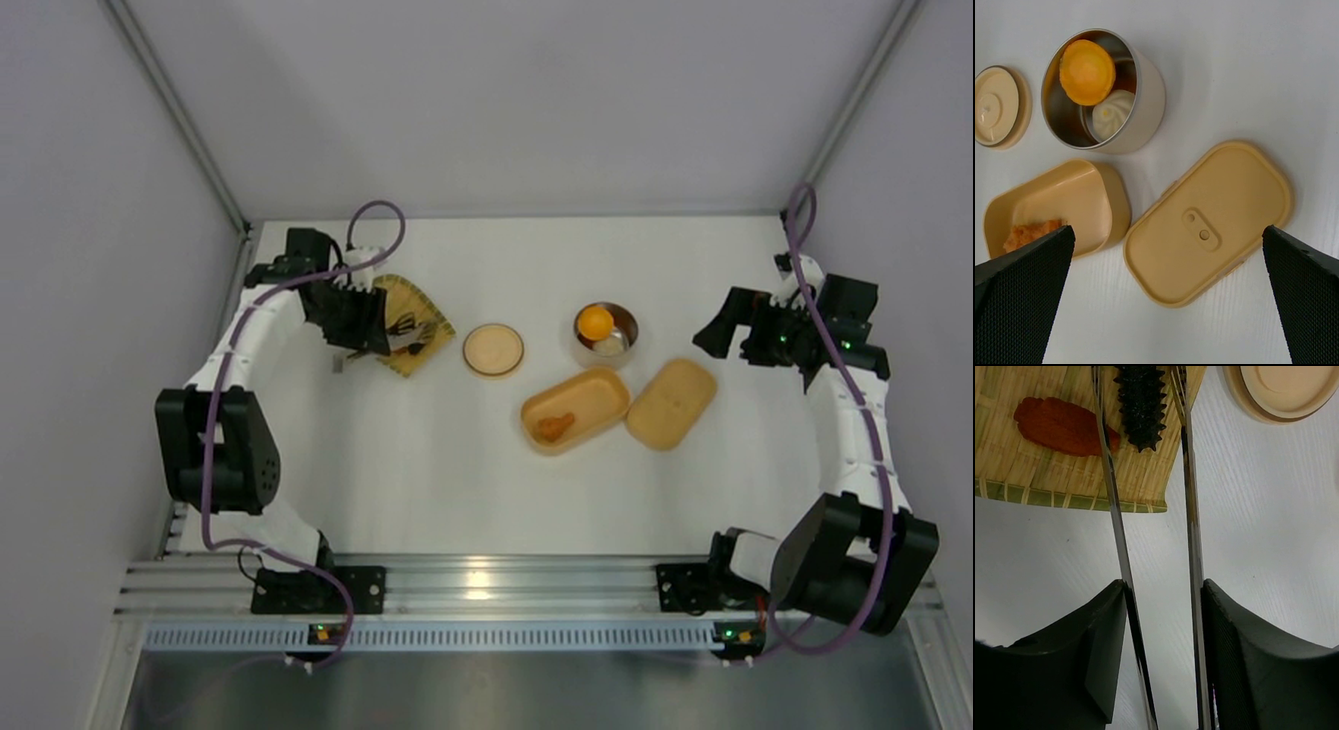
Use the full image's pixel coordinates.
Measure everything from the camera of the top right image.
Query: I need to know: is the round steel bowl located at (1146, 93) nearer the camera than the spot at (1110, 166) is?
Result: yep
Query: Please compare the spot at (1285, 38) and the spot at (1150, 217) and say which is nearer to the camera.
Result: the spot at (1285, 38)
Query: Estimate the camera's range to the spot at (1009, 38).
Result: 44.4 cm
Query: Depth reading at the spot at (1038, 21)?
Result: 42.1 cm
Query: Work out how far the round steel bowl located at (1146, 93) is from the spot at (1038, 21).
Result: 23.4 cm
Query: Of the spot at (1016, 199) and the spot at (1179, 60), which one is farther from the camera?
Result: the spot at (1016, 199)
